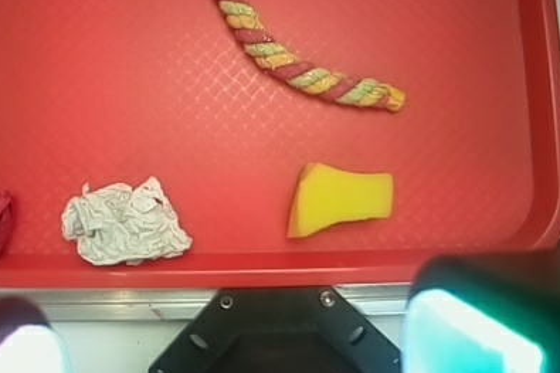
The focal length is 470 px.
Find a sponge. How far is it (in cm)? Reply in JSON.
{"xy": [340, 199], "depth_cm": 25.8}
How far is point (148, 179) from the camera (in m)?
0.265
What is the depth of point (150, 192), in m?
0.261
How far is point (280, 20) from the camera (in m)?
0.292
